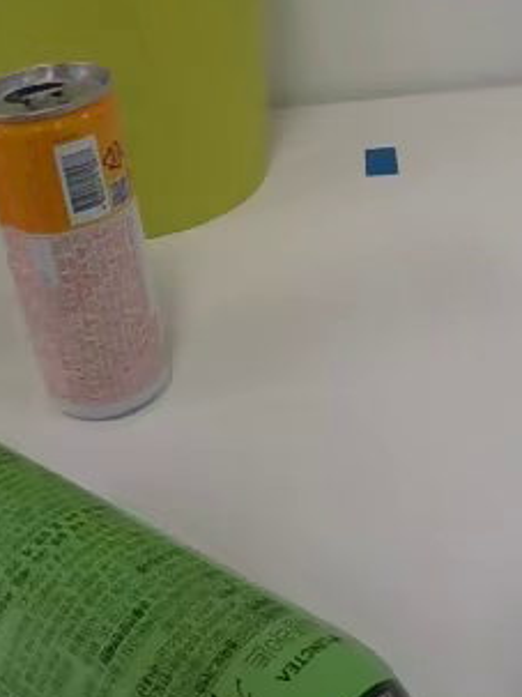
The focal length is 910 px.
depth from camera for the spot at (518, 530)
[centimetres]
approx. 30 cm
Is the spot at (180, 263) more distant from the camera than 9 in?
yes
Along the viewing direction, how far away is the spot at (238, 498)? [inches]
approx. 13 in
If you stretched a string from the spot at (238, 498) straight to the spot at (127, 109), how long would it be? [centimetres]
approx. 21 cm
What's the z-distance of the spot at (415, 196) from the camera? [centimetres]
approx. 49 cm
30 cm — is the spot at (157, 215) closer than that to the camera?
no
